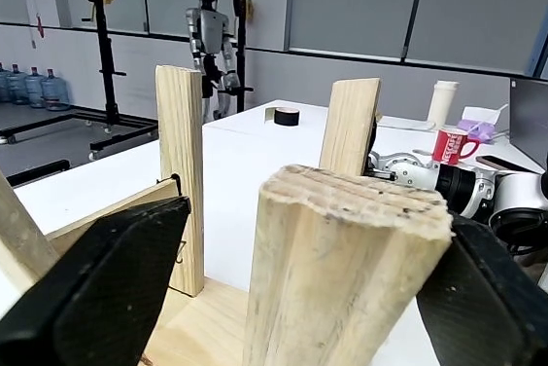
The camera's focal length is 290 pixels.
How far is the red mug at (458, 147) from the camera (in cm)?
78.1
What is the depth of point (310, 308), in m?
0.083
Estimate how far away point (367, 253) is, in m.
0.070
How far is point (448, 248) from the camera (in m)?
0.070
